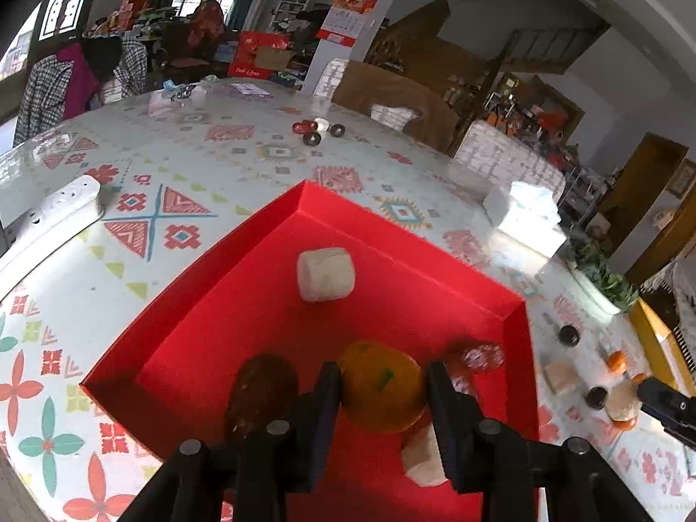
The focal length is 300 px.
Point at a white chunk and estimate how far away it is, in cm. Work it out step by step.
Location: (326, 275)
Opposite edges: (297, 278), (355, 271)
Span in pixels = sqrt((355 - 297)**2 + (278 - 271)**2) = 58 px
True span ~ 3.8 cm
Depth = focal length * true span / span in pixels = 300 * 3.8 / 58 = 19.7 cm
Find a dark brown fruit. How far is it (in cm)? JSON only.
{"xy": [261, 395], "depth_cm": 12.0}
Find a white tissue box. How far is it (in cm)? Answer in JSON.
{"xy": [527, 212], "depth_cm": 43.0}
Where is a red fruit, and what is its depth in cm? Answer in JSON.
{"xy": [476, 356], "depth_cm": 20.4}
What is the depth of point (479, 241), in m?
0.393
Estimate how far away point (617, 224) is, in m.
2.739
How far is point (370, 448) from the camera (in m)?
0.147
